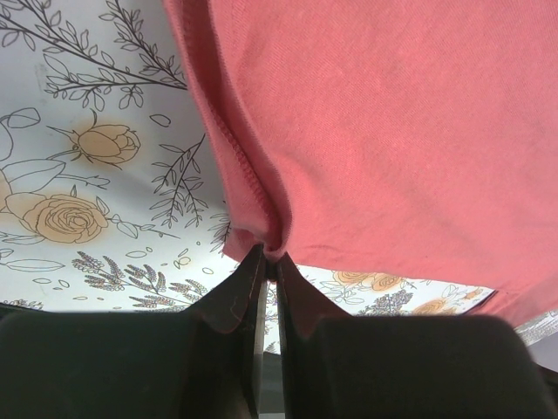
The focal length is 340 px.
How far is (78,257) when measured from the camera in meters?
0.15

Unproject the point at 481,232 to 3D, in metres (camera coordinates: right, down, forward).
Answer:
(0.147, 0.014, 0.237)

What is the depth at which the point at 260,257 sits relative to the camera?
129mm

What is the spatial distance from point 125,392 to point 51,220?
127mm

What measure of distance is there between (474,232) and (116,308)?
0.23 metres

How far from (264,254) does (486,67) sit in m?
0.12

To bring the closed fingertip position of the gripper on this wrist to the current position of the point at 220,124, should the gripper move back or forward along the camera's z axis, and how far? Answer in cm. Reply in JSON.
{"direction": "back", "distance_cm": 2.6}

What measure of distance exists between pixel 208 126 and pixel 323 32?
0.161ft

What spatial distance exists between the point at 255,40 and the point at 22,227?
11.1 centimetres

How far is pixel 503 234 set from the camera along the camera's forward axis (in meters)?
0.25

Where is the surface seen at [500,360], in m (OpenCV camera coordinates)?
(0.021, 0.014, 0.031)

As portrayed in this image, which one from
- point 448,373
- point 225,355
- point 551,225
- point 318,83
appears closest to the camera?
point 448,373

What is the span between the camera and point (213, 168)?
13.7 centimetres

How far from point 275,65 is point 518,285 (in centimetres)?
35.8

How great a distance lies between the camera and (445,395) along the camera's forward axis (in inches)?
1.15

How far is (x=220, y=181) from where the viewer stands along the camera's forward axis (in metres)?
0.14

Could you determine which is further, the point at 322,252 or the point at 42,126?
the point at 322,252

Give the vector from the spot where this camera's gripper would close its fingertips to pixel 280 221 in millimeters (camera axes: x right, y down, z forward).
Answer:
(5, -14, 6)

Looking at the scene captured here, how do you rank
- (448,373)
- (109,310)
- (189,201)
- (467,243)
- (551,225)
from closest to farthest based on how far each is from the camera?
(448,373) < (189,201) < (109,310) < (467,243) < (551,225)

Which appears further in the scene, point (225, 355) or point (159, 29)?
point (159, 29)

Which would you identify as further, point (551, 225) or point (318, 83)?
point (551, 225)

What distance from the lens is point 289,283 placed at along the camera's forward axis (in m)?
0.10

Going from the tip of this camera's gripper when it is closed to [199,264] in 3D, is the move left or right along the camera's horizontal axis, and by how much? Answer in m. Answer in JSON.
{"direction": "left", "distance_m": 0.037}

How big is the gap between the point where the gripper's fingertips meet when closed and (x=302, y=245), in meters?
0.04

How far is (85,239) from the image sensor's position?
144 mm

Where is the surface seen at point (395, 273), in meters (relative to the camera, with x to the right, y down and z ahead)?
(0.089, 0.044, 0.248)

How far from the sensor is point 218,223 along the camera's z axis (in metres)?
0.16
